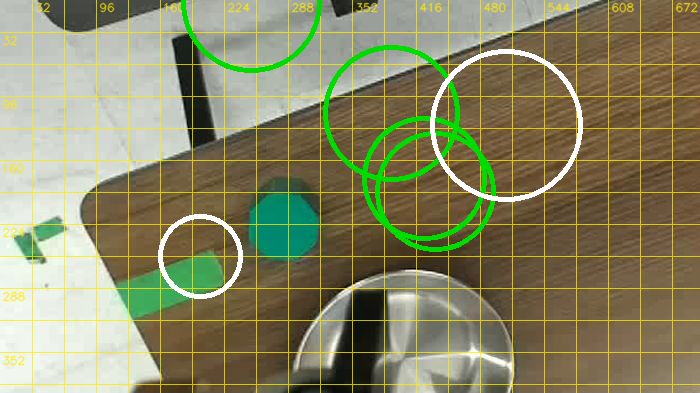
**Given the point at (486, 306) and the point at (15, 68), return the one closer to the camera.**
the point at (486, 306)

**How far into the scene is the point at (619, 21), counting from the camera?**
46.9 centimetres

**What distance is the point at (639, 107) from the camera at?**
48.2 centimetres

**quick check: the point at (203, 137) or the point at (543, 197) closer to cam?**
the point at (543, 197)

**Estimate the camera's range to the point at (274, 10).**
114.8 centimetres

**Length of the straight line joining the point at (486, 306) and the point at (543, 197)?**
7.8 centimetres

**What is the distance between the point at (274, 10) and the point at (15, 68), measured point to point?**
35.2 centimetres

